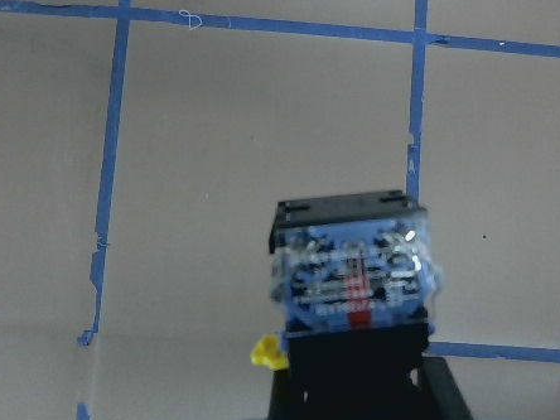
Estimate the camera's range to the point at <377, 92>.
462 millimetres
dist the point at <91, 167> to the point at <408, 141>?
249 millimetres
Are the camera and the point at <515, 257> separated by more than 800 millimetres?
nope
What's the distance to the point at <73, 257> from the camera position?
457 millimetres
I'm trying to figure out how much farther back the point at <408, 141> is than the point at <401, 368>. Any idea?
335 millimetres
